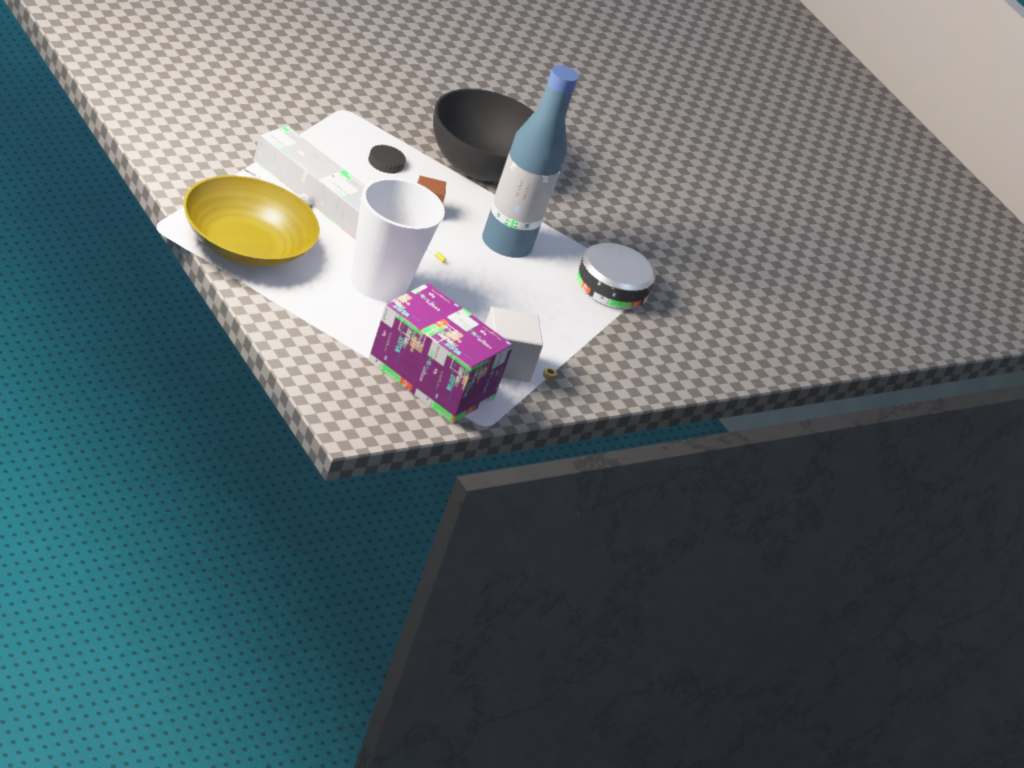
range to the can at x=615, y=276:
2.93m
the box at x=440, y=352 vs the bowl at x=478, y=130 closest:
the box
line length the box at x=440, y=352 to the bowl at x=478, y=130:
0.53m
the spot at x=266, y=253 distance from viewpoint:
2.83m
the cap at x=386, y=159 z-depth:
3.03m
